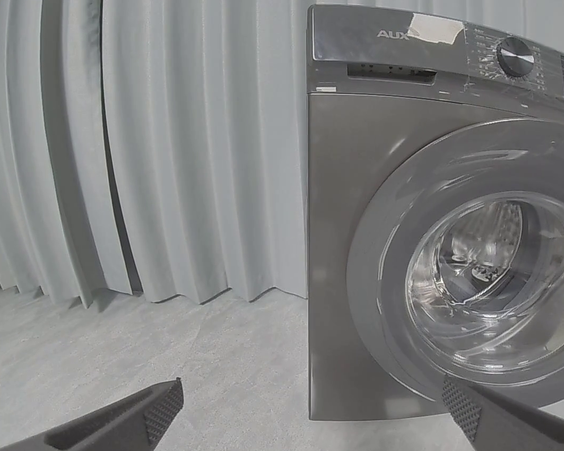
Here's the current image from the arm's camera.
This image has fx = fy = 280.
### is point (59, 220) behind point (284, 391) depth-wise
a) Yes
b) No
a) Yes

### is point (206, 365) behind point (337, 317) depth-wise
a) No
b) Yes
b) Yes

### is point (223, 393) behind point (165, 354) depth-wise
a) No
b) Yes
a) No

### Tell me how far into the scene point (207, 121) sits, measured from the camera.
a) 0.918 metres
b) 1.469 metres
a) 0.918 metres

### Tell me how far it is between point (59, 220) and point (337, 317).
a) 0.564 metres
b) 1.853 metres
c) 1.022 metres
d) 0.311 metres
c) 1.022 metres

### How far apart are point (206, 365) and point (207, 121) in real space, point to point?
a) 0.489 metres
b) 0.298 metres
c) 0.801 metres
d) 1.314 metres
c) 0.801 metres

